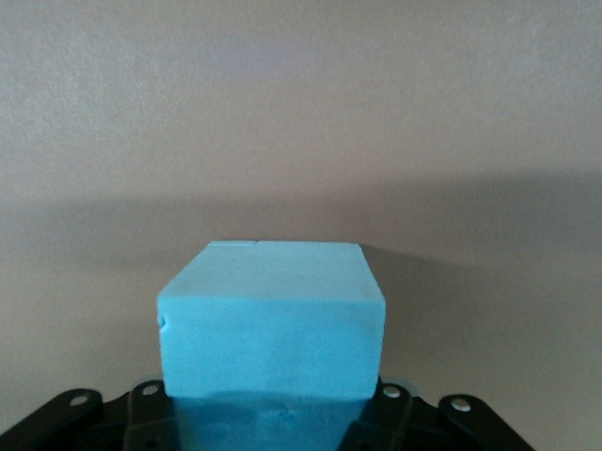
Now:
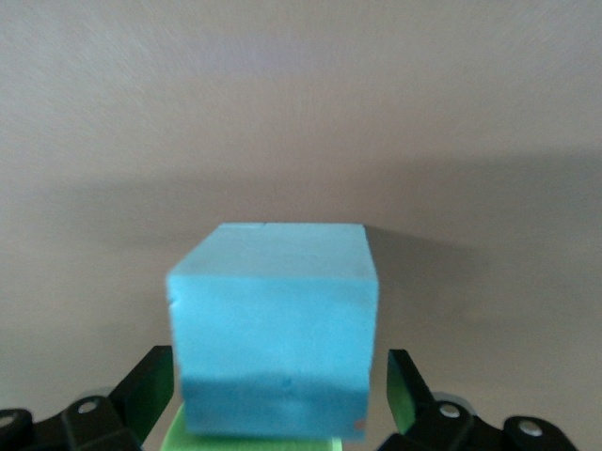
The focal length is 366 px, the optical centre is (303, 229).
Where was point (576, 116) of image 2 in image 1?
[543, 205]
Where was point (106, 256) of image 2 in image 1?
[85, 334]
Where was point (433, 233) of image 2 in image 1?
[412, 312]
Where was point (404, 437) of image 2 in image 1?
on the gripper
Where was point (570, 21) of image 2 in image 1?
[532, 122]
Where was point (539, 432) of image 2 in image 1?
on the gripper
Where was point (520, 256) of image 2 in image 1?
[497, 333]
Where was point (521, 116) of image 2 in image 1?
[493, 204]
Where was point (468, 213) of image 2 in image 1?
[446, 294]
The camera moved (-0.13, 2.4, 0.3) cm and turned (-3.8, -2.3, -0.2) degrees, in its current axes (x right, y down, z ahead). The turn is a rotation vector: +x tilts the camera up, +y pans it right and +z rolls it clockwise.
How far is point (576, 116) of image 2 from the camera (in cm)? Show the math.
In image 1: (543, 205)
Lens distortion: small
Corrected for the turn = (543, 205) rotated by (3.8, 2.3, 0.2) degrees = (566, 180)
Parallax in y = 180 - 116 = 64 px
Pixels from centre = 180 - 229 = -49 px
Depth = (focal length * move down - pixels from centre * move ahead) / parallax = (366 * 2.4 - (-49) * 0.3) / 64 = (878.4 - (-14.7)) / 64 = 893.1 / 64 = 14.0 cm
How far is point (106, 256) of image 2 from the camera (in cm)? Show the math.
In image 1: (85, 334)
Lens distortion: small
Corrected for the turn = (85, 334) rotated by (3.8, 2.3, 0.2) degrees = (107, 305)
Parallax in y = 305 - 256 = 49 px
Pixels from centre = 305 - 229 = 76 px
Depth = (focal length * move down - pixels from centre * move ahead) / parallax = (366 * 2.4 - 76 * 0.3) / 49 = (878.4 - 22.8) / 49 = 855.6 / 49 = 17.5 cm
